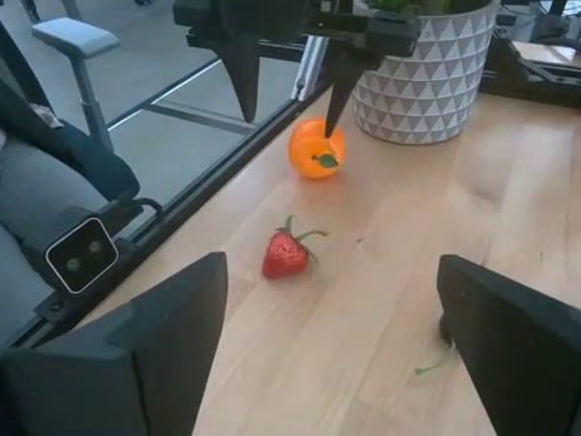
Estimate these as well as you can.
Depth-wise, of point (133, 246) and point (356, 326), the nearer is point (356, 326).
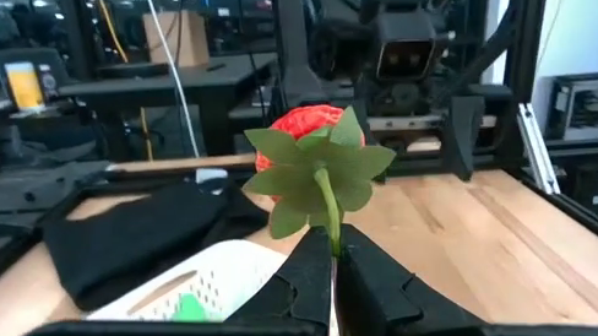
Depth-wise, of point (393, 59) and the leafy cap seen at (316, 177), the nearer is the leafy cap seen at (316, 177).
